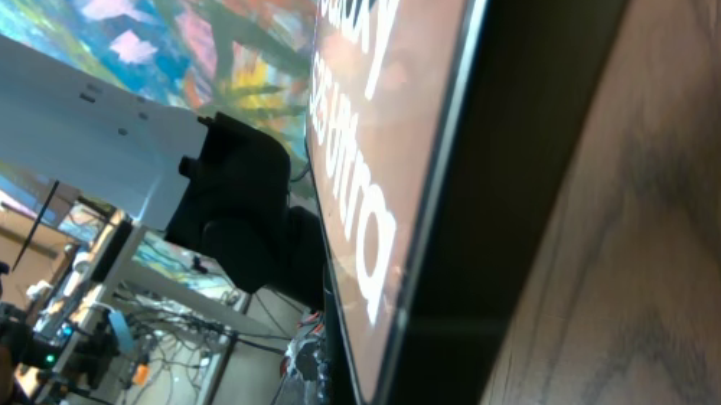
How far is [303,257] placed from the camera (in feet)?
1.052

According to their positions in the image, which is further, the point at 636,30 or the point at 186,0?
the point at 186,0

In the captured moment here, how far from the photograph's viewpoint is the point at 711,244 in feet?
0.684

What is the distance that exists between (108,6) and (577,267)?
3.753ft

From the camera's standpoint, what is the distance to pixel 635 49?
11.65 inches

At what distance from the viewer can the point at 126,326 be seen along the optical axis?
51.39 inches

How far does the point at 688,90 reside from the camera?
255 millimetres

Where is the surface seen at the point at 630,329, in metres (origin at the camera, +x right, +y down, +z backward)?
(0.121, 0.057, -0.216)

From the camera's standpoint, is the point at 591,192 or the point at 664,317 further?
the point at 591,192

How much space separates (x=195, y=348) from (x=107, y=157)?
109.44 inches

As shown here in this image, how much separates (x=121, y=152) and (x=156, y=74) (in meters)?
1.086

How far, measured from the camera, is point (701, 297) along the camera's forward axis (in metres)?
0.201

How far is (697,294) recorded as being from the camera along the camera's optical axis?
203 millimetres

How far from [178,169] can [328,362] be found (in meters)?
0.208

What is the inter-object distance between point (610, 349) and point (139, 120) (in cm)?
26.7

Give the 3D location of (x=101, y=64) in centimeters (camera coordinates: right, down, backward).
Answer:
(-70.5, -37.7, -122.6)

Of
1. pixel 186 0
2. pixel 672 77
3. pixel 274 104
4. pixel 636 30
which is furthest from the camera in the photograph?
pixel 274 104

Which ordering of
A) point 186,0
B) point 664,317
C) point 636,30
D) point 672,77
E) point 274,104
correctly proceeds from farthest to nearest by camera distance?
1. point 274,104
2. point 186,0
3. point 636,30
4. point 672,77
5. point 664,317

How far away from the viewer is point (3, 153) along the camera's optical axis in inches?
9.20

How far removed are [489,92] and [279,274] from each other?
28.5 cm

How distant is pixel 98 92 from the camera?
0.252 meters

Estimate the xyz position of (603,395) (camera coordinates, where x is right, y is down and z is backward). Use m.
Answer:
(0.106, 0.085, -0.211)
